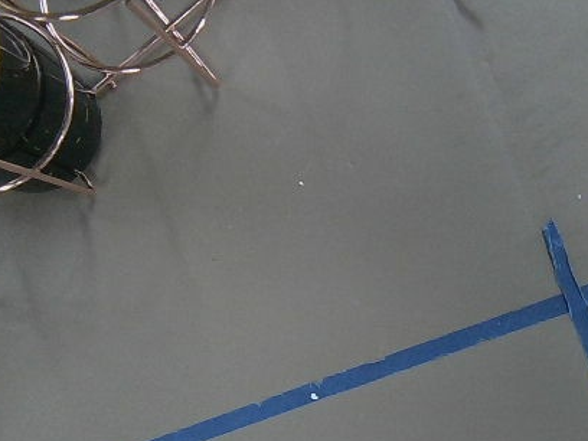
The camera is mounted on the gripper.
What's the depth of the point at (10,267) in this frame? No need to be exact.

The point at (10,267) has a depth from the camera of 14 in.

Work out how far the point at (209,329) is from the camera's viewpoint. No need to be exact.

In this image, the depth of the point at (209,329) is roughly 13 in.

how far away is the point at (391,101) from the point at (427,291)
No need to be exact.

distance from the point at (427,291) to the point at (391,101) is roughly 4 in

How far is the point at (179,412) from where the picture was taken? No need to be exact.

The point at (179,412) appears at a camera distance of 13 in.

From where this photo was taken, how far away is the point at (523,300)? No need to be exact.

The point at (523,300) has a depth from the camera of 12 in.

